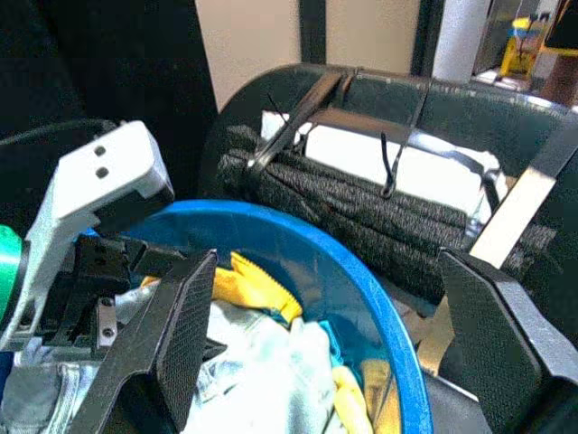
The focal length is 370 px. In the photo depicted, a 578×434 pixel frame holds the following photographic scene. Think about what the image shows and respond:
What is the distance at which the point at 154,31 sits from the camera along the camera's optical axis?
35.0 centimetres

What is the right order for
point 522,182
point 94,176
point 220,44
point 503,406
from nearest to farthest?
1. point 503,406
2. point 94,176
3. point 522,182
4. point 220,44

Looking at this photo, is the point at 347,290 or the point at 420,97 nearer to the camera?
the point at 347,290

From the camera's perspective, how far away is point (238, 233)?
0.300 metres

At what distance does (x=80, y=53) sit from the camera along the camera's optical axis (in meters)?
0.325

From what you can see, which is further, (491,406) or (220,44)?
(220,44)

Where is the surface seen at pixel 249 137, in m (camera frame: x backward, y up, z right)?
(-0.315, 0.064, -0.034)

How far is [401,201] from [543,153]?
0.291ft

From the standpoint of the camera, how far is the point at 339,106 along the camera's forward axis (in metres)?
0.311

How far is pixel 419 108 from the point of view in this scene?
27.7cm

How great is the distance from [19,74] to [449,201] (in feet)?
1.158

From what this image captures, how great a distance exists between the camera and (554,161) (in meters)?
0.219

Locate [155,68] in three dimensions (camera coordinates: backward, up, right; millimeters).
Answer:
(-367, 145, -135)

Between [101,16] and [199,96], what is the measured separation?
11.7 centimetres

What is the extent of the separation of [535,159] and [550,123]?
32 millimetres

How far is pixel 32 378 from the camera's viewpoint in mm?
255

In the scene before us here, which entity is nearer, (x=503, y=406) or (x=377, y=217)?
(x=503, y=406)

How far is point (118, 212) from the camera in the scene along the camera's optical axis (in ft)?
0.520

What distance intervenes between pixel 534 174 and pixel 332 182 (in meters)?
0.124

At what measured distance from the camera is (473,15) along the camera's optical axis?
97.1 cm

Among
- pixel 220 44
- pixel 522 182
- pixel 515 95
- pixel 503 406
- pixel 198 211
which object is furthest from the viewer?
pixel 220 44

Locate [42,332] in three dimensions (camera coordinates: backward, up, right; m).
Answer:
(-0.214, -0.070, -0.145)

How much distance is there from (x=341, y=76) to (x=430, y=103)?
0.080m
